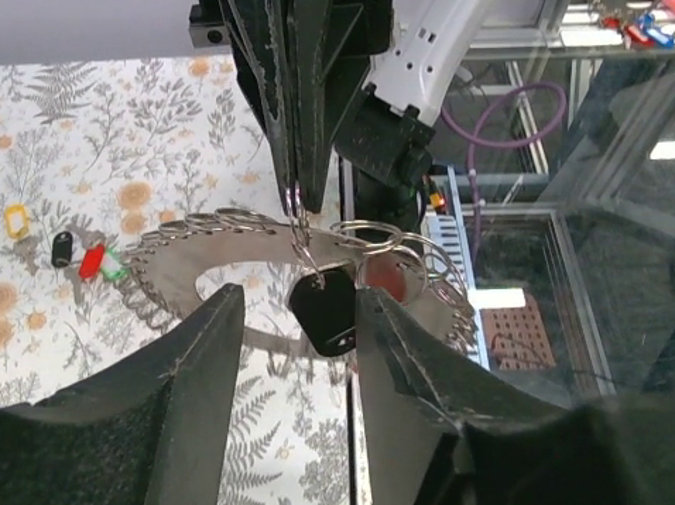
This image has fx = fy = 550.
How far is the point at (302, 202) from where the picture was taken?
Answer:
Roughly 163mm.
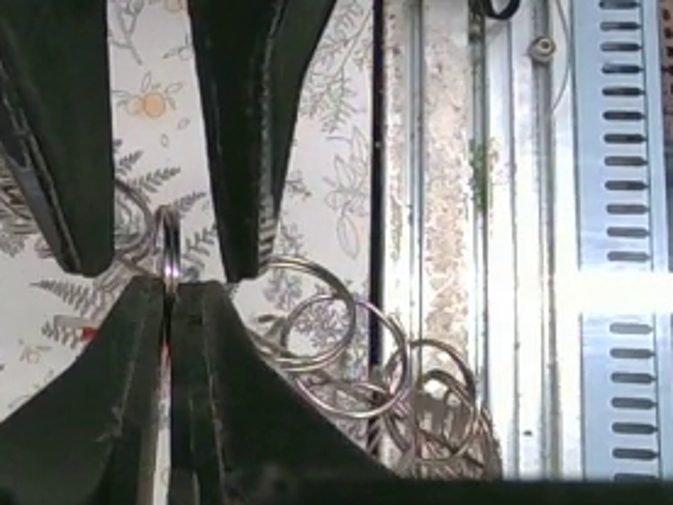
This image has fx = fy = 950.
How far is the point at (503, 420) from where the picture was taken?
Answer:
Roughly 452mm.
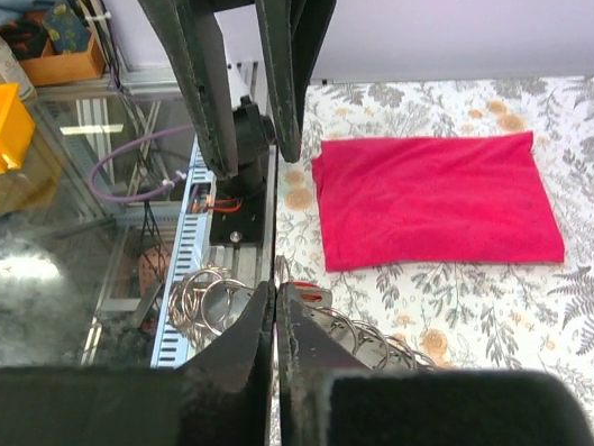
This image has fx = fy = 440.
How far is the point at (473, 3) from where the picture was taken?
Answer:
Roughly 721mm.
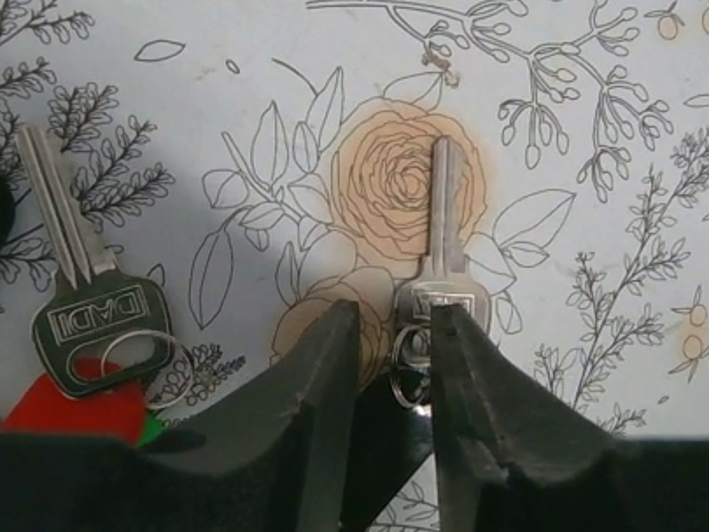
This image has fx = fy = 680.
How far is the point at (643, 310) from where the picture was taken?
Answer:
Roughly 177mm.
